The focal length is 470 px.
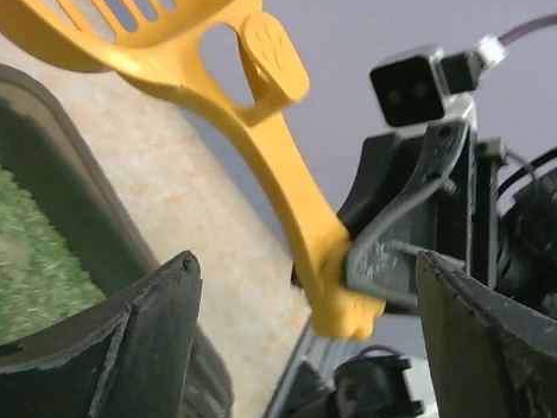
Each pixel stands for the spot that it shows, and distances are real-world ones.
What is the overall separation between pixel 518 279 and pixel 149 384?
25.9 cm

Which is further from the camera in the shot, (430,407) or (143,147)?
(143,147)

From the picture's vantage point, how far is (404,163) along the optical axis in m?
0.251

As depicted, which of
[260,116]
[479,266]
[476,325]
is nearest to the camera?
[476,325]

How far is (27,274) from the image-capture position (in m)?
0.352

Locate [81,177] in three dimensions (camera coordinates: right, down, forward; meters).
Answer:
(-0.154, -0.025, 0.371)

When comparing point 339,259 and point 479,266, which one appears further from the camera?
point 479,266

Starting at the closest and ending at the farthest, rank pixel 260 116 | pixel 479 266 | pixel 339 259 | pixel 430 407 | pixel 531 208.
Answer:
pixel 260 116, pixel 339 259, pixel 479 266, pixel 531 208, pixel 430 407

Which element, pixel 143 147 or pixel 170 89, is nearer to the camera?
pixel 170 89

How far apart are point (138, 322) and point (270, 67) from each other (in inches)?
3.28

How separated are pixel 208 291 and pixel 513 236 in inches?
14.33

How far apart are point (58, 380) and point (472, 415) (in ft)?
0.262

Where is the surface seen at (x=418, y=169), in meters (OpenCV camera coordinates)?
(0.069, -0.020, 0.224)

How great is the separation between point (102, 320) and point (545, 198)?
0.265 meters

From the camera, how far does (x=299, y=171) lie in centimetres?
16.6

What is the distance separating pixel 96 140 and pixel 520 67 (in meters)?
0.541

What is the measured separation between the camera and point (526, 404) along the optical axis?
0.071m

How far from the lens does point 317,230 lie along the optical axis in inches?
6.72

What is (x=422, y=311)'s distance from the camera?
0.452 ft

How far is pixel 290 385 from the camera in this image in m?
0.559

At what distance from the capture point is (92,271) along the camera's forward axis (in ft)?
1.332

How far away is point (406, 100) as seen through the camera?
0.275 metres

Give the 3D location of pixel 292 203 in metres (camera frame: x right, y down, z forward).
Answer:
(0.005, -0.002, 0.163)
